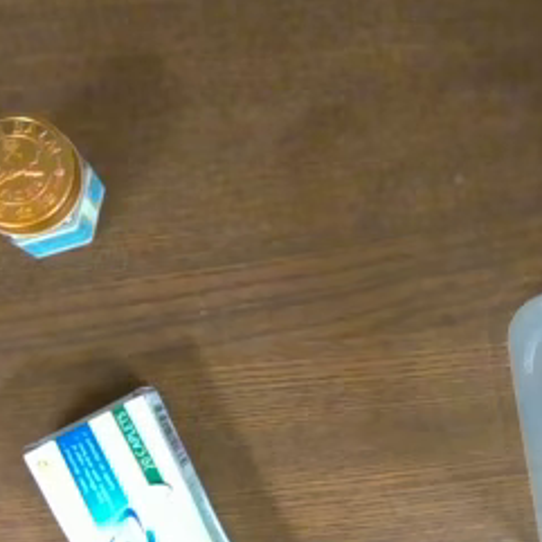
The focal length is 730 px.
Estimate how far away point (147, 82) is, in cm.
29.6
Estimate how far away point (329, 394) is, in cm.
29.2
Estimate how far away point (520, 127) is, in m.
0.300
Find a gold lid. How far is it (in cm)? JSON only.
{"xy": [19, 167], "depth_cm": 24.1}
